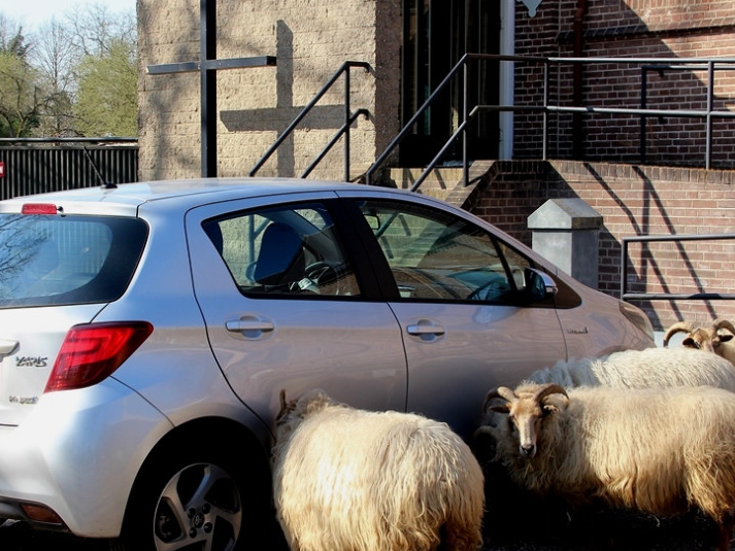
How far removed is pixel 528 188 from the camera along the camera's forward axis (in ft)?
44.1

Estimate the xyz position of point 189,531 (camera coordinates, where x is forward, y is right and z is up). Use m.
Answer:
(5.02, -0.76, -1.09)

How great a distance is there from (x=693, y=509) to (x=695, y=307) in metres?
7.76

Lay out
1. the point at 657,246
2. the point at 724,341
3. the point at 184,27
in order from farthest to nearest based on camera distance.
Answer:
the point at 184,27 > the point at 657,246 > the point at 724,341

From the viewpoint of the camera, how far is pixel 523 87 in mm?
16382

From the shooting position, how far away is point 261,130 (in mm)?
15183

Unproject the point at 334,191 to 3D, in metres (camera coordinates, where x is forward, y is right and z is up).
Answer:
(5.98, -0.17, 0.43)

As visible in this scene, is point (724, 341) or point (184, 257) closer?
point (184, 257)

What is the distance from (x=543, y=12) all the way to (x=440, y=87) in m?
3.84

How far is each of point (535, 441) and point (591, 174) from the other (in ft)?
27.2

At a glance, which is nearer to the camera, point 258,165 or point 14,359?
point 14,359

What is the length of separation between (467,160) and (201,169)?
13.0ft

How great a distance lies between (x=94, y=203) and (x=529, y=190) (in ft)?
28.4

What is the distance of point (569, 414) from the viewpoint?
18.8 ft

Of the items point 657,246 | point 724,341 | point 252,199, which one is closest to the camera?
point 252,199

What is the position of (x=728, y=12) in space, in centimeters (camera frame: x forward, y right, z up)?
(1499, 451, 329)

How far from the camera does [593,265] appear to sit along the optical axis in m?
10.5

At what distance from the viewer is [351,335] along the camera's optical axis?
565 centimetres

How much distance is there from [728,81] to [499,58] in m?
3.63

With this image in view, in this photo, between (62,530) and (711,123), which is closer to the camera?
(62,530)

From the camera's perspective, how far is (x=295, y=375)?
5.40 m

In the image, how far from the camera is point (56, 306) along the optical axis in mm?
4935

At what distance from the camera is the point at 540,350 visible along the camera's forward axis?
6566mm
